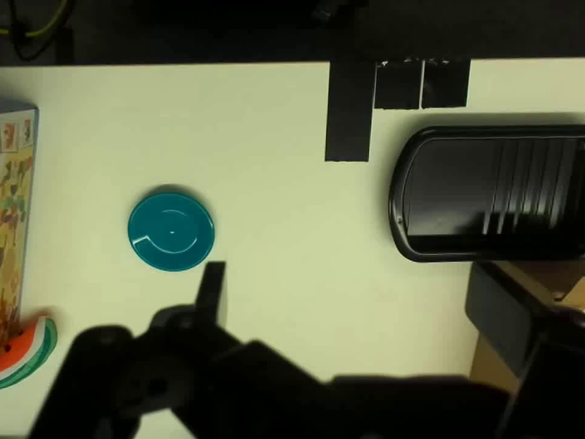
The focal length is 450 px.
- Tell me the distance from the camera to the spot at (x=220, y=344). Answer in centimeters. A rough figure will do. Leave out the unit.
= 10
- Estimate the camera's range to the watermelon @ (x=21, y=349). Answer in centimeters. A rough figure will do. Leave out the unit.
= 50
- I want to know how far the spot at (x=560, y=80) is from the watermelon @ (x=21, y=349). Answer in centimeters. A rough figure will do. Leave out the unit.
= 67
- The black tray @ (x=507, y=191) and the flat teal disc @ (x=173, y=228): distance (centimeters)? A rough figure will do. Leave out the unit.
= 39
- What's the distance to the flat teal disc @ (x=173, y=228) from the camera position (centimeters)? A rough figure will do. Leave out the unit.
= 51
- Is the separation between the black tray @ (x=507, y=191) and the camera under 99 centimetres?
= Yes
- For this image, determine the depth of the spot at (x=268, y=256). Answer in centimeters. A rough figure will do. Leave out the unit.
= 54
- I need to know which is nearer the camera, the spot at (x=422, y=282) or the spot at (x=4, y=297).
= spot at (x=4, y=297)
